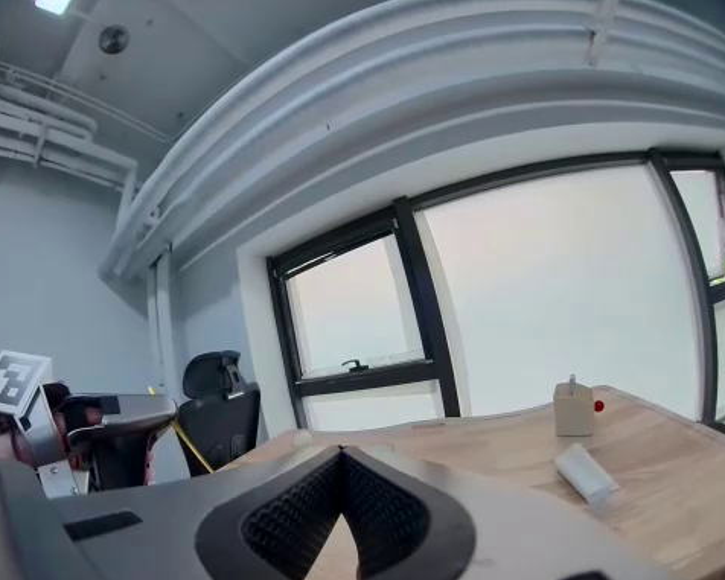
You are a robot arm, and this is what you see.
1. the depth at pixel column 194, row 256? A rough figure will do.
Around 1394mm
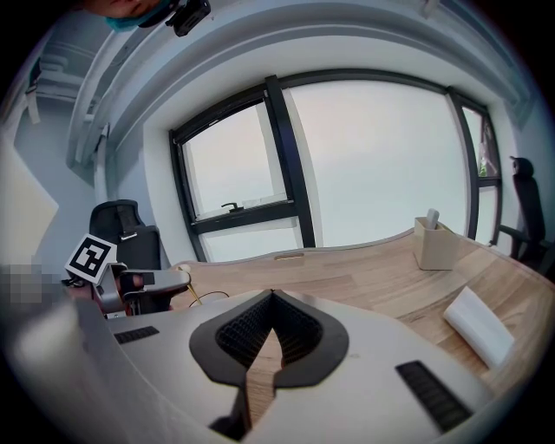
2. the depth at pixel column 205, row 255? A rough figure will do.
Around 1004mm
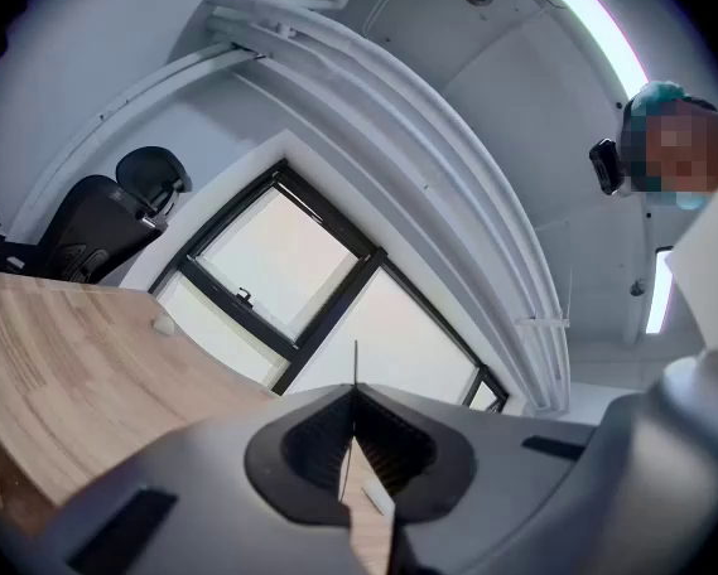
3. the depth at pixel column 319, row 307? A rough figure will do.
Around 1128mm
